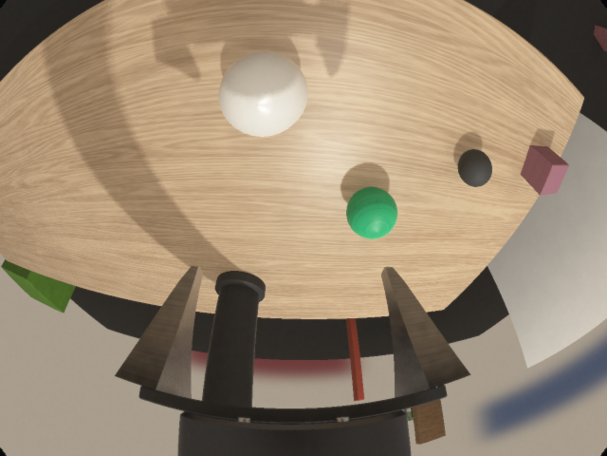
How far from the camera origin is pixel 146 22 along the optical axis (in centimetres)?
11.4

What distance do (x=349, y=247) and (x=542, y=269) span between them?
2.072ft

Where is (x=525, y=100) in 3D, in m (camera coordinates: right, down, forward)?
(0.264, -0.151, 0.154)

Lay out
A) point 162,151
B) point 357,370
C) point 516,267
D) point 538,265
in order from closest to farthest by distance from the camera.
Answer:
point 162,151 < point 538,265 < point 516,267 < point 357,370

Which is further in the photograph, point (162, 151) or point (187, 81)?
point (162, 151)

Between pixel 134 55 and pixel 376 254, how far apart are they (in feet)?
1.301

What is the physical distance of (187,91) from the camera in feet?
0.564

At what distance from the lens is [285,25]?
137 millimetres

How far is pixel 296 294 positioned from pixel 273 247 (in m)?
0.139

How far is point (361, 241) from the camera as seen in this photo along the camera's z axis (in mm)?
321

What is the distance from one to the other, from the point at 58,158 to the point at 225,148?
281mm

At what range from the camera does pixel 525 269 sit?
1.554 feet

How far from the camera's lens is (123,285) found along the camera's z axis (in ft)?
1.407

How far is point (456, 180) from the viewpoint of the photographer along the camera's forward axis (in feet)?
0.800

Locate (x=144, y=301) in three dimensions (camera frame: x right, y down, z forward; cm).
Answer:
(-40.9, 18.9, 48.1)

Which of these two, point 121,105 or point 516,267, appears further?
point 516,267

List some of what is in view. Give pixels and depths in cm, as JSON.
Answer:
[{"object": "ball", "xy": [263, 94], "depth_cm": 12.5}, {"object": "cube", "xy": [543, 169], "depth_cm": 17.7}]

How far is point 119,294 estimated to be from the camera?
0.470 meters
